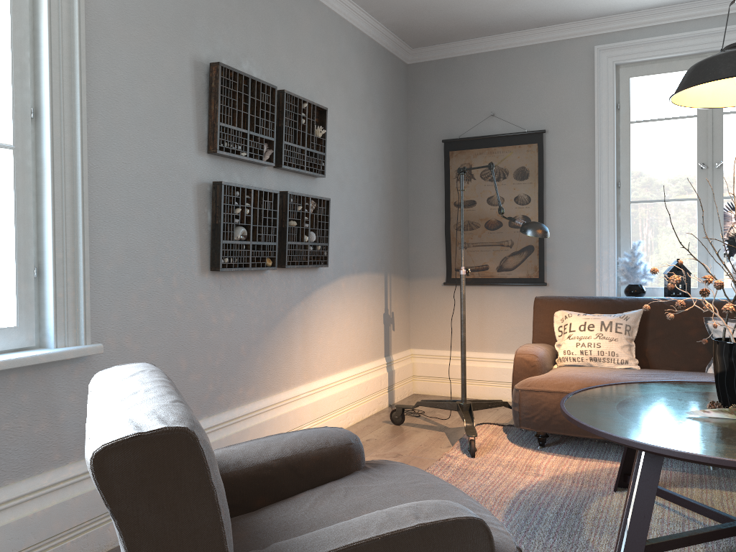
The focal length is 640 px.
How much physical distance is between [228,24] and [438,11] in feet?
5.71

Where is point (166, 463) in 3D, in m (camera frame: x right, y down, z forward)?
(-0.33, 0.32, 1.06)

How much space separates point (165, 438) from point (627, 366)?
318 cm

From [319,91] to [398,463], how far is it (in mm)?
2571

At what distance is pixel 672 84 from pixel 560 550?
3363 millimetres

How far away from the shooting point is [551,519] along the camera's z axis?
2531 mm

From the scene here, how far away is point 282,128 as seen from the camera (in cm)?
339

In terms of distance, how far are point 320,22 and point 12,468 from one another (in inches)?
116

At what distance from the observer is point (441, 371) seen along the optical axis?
16.5 feet

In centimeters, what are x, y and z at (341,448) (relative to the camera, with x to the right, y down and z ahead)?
(-8, 52, 186)

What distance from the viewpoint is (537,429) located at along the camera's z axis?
11.3ft

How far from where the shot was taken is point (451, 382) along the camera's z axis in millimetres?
4982

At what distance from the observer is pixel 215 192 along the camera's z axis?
2.93m

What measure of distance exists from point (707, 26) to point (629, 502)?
3.45 meters

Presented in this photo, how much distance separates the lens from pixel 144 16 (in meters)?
2.60

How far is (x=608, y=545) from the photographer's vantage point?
2.34 metres

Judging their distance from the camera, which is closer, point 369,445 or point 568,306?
point 369,445

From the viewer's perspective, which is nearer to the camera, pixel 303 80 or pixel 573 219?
pixel 303 80

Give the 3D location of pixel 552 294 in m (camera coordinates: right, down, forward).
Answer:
(1.35, 0.16, 4.67)

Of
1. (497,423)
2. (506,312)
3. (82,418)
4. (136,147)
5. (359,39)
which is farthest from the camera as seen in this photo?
(506,312)

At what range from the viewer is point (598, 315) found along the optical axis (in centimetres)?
384

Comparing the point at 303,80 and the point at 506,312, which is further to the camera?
the point at 506,312

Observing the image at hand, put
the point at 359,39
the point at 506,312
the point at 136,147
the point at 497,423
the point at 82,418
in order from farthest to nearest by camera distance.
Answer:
the point at 506,312 > the point at 359,39 > the point at 497,423 > the point at 136,147 > the point at 82,418
